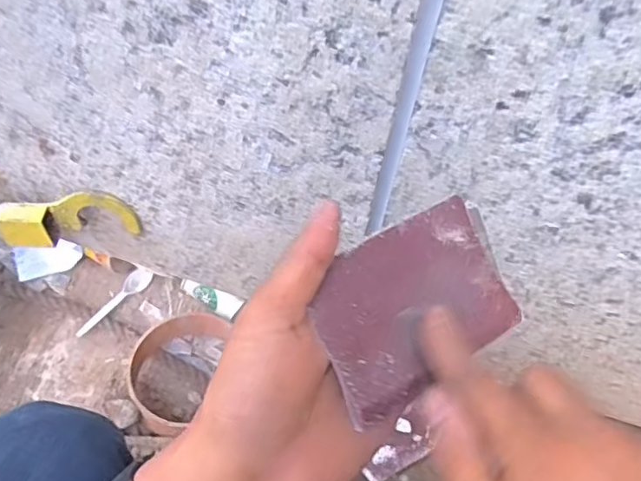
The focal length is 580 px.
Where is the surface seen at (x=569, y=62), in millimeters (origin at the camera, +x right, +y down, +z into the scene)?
(144, -103, 338)

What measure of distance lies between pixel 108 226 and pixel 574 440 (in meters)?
0.62

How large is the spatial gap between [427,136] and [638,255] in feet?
0.64

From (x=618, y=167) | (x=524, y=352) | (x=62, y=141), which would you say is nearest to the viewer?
(x=618, y=167)

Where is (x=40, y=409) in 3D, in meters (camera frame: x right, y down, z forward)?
(-0.167, 0.100, 0.342)

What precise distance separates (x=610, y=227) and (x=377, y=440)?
280 millimetres

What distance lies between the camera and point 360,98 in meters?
0.41

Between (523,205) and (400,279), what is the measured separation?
0.678ft

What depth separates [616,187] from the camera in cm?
40.7

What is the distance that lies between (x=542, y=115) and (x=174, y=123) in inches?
11.85

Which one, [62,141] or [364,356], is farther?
[62,141]

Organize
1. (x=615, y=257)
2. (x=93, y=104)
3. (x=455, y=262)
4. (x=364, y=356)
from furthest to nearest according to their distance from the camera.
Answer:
1. (x=93, y=104)
2. (x=615, y=257)
3. (x=455, y=262)
4. (x=364, y=356)

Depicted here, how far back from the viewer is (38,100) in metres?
0.54

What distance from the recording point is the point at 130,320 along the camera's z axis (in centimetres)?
85.6

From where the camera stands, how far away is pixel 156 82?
18.31 inches

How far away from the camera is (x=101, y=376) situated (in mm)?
810

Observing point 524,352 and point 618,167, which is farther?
point 524,352

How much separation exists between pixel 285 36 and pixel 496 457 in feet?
0.94

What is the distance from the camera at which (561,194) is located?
1.412 feet

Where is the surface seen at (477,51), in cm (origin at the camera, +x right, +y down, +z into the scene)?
(9.5, -11.4, 35.1)

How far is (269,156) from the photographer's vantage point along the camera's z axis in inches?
19.68

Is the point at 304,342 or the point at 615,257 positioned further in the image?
the point at 615,257

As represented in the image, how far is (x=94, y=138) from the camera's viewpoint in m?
0.57
